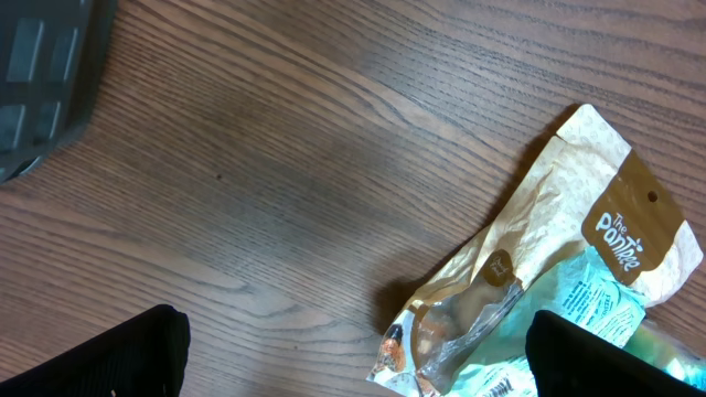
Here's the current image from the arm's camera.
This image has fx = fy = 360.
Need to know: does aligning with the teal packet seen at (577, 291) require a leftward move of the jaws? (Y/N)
N.
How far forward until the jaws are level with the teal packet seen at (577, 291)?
8.5 cm.
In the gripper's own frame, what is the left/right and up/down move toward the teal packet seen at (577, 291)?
Right by 12.6 cm / down by 6.1 cm.
